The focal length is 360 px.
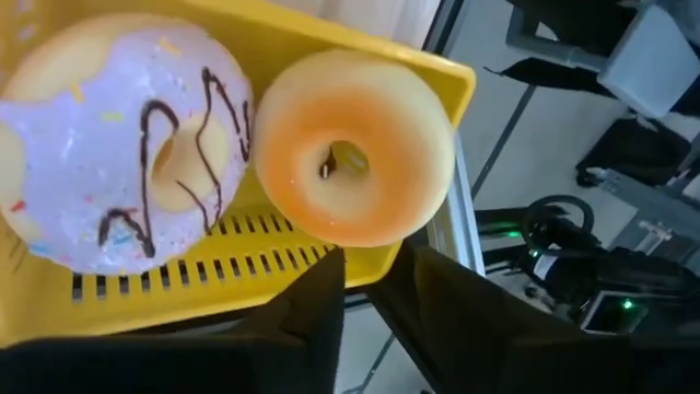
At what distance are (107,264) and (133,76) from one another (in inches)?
2.26

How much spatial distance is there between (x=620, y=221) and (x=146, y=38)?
9.282ft

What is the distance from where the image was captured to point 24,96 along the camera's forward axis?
0.078 meters

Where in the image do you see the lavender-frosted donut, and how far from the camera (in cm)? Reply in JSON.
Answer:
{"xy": [120, 170], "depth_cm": 9.7}

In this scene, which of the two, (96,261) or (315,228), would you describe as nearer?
(96,261)

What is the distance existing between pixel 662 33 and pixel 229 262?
64.9cm

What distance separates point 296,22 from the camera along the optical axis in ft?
0.330

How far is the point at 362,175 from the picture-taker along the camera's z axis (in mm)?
144

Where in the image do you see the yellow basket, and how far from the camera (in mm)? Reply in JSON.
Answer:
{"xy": [439, 81], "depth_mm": 141}

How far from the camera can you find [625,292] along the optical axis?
31.6 centimetres

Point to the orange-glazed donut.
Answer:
[352, 148]

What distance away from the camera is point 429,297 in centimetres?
9.3

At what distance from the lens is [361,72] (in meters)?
0.116

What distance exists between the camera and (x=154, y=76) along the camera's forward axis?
3.53 inches

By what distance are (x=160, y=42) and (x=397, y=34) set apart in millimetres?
126

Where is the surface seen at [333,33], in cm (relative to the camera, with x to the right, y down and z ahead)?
(-0.6, -5.1, 10.7)

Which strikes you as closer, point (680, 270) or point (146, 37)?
point (146, 37)

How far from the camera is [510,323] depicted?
0.061m

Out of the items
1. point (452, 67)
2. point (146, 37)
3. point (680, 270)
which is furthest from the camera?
point (680, 270)

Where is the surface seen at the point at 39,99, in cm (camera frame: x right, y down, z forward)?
(-7.1, -2.3, 8.0)
